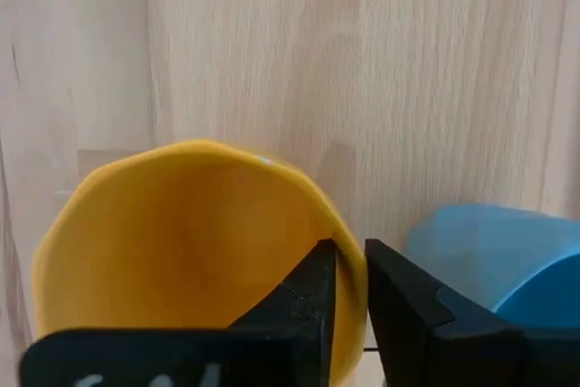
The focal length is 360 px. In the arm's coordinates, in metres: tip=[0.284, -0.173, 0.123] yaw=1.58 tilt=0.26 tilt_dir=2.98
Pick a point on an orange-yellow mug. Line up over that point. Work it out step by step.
Orange-yellow mug: pixel (122, 255)
Where the gripper would land: (353, 252)
Gap right in the picture ≈ -0.076 m
Gap up in the picture ≈ -0.005 m
Picture right, in the arm's axes = (cos(yaw), sin(yaw)) = (cos(1.58), sin(1.58)) = (-0.009, 1.000)
Picture up, in the arm's axes = (-sin(yaw), cos(yaw)) = (-1.000, -0.009)
Move = gap right * picture right + gap up * picture up = -0.076 * (-0.009, 1.000) + (-0.005) * (-1.000, -0.009) = (0.006, -0.076) m
Target = tip + move = (0.284, -0.173) + (0.006, -0.076) = (0.290, -0.249) m
Distance to move = sqrt(0.006^2 + (-0.076)^2) = 0.076 m
Already lined up (within 0.02 m)? 0.076 >= 0.02, so no
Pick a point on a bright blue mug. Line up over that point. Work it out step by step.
Bright blue mug: pixel (533, 249)
Where the gripper would land: (353, 252)
Gap right in the picture ≈ 0.057 m
Gap up in the picture ≈ 0.000 m
Picture right, in the arm's axes = (cos(yaw), sin(yaw)) = (cos(1.58), sin(1.58)) = (-0.009, 1.000)
Picture up, in the arm's axes = (-sin(yaw), cos(yaw)) = (-1.000, -0.009)
Move = gap right * picture right + gap up * picture up = 0.057 * (-0.009, 1.000) + 0.000 * (-1.000, -0.009) = (-0.001, 0.057) m
Target = tip + move = (0.284, -0.173) + (-0.001, 0.057) = (0.283, -0.116) m
Distance to move = sqrt((-0.001)^2 + 0.057^2) = 0.057 m
Already lined up (within 0.02 m)? 0.057 >= 0.02, so no
